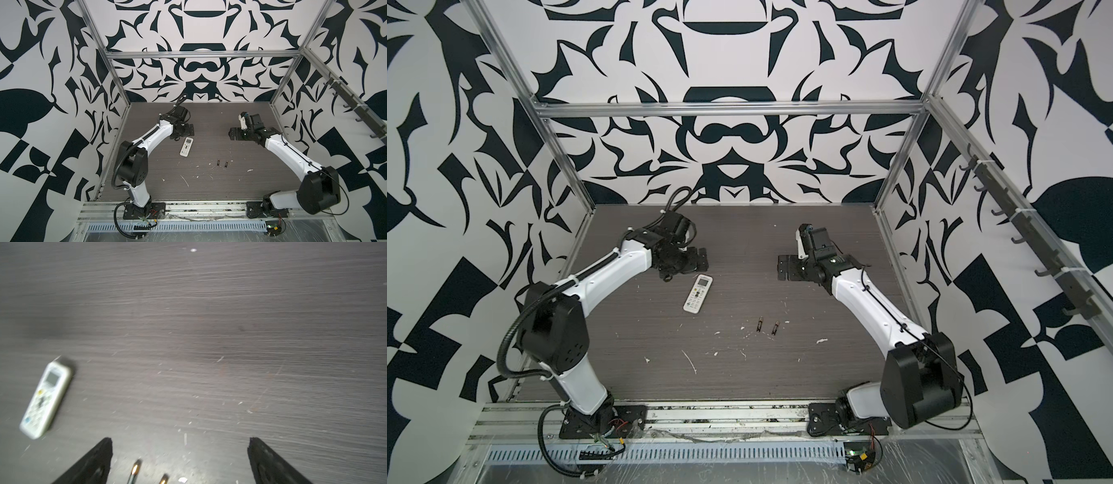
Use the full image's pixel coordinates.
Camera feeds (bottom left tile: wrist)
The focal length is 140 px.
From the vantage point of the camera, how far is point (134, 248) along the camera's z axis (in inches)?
11.87

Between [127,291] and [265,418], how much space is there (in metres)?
0.335

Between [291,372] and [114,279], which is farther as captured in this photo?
[114,279]

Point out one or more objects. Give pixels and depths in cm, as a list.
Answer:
- batteries [134, 472]: 22.8 cm

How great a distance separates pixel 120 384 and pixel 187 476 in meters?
0.186

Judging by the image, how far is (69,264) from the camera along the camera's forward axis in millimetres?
316

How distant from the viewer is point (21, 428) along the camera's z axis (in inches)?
10.60

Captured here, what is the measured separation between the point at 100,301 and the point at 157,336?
15.5 centimetres

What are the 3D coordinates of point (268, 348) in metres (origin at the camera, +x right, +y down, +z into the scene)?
(0.120, -0.021, 0.240)

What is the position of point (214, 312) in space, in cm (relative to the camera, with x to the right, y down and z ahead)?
(3.5, -8.5, 26.0)

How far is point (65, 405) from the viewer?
0.266 metres

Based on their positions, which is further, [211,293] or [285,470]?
[211,293]

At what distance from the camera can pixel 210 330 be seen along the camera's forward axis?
0.255 metres

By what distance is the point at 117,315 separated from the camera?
0.281m

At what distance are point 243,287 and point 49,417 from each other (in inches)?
16.85

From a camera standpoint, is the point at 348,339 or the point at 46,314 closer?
the point at 348,339

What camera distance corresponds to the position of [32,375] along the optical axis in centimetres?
28.4

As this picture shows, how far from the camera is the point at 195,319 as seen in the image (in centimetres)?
26.1
